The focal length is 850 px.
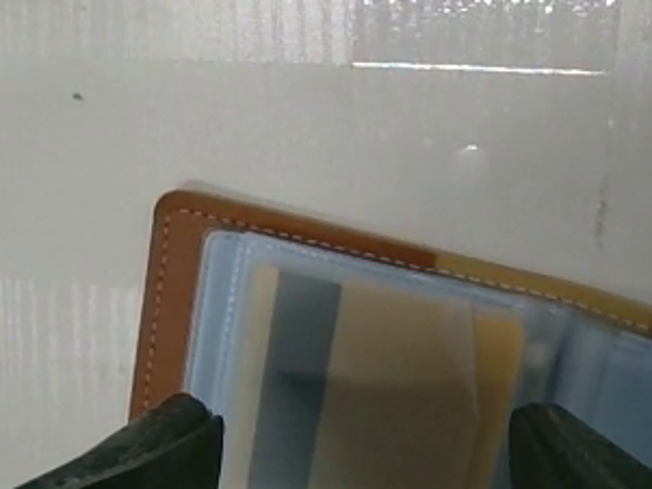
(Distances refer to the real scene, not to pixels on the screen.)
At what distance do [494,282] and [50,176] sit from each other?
0.098m

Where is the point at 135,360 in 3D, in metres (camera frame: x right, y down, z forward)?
(-0.042, 0.026, 0.191)

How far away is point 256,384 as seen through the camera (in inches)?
6.94

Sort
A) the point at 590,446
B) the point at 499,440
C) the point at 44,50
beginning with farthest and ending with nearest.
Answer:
the point at 44,50
the point at 499,440
the point at 590,446

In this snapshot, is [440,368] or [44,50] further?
[44,50]

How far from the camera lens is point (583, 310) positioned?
0.157m

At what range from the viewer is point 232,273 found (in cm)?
17.5

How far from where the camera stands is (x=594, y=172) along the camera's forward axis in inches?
6.18

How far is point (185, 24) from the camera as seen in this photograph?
0.573ft

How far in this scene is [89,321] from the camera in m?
0.192

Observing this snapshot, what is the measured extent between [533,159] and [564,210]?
0.037 ft

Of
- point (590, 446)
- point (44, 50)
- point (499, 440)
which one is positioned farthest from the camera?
point (44, 50)

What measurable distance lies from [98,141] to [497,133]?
3.28 inches

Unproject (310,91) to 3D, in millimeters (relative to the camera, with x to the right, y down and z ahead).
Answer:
(-3, -30, 170)

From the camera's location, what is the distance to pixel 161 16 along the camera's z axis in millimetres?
176

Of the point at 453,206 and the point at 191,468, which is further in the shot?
the point at 453,206

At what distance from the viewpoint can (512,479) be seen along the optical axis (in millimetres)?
151

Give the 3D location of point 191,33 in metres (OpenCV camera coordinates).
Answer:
(-0.026, -0.042, 0.175)

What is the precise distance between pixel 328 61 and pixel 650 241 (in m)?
0.070

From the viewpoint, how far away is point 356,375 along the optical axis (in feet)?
0.553

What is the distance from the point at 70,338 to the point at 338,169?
74mm

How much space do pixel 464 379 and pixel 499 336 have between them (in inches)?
0.44

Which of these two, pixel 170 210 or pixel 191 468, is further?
pixel 170 210
